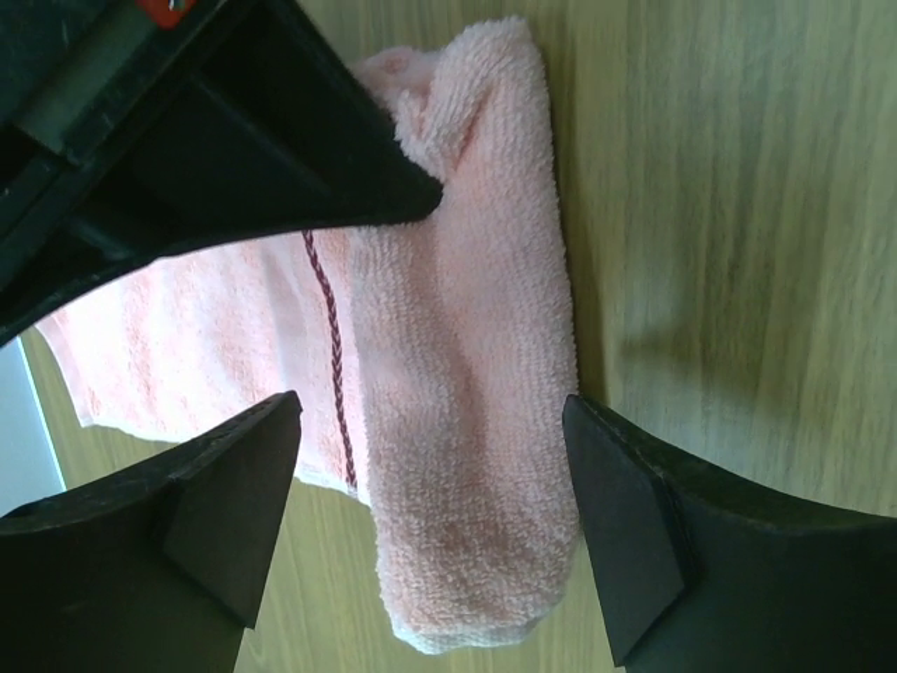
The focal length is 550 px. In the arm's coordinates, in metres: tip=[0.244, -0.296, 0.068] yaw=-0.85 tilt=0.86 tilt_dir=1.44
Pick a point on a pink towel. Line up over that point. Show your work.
Pink towel: at (422, 337)
Going straight down, the gripper lands at: (473, 383)
Gap right in the image ≈ -0.014 m
Gap up in the image ≈ 0.013 m
Image right, in the arm's axes = (cos(yaw), sin(yaw)) = (cos(-0.85), sin(-0.85)) = (0.660, -0.751)
Image up, in the arm's axes = (-sin(yaw), cos(yaw)) = (0.751, 0.660)
Move = gap right · image right + gap up · image up = -0.014 · (0.660, -0.751) + 0.013 · (0.751, 0.660) = (0.001, 0.019) m
New position = tip + move = (0.244, -0.296) + (0.001, 0.019) = (0.245, -0.277) m
Length of the move = √(0.001² + 0.019²) = 0.019 m
Lined up before the move (within 0.02 m)? 0.019 < 0.02, so yes
